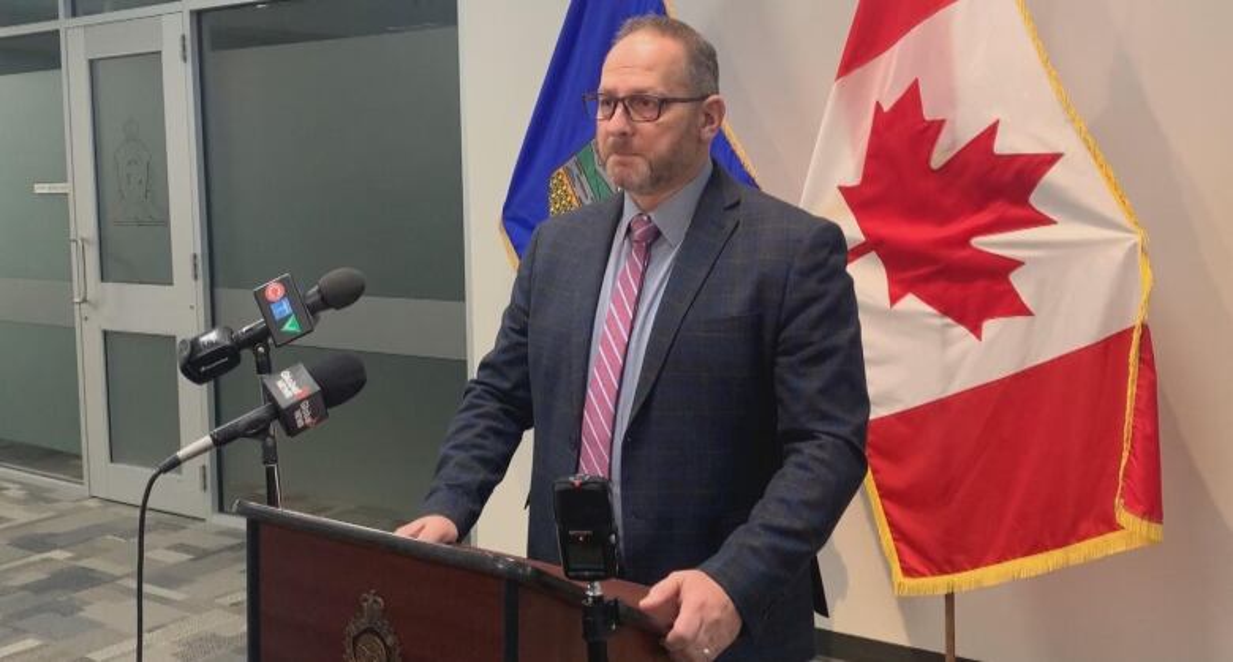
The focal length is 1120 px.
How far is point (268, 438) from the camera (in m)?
1.629
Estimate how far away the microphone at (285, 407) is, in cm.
155.6
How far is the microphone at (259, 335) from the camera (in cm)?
159.3
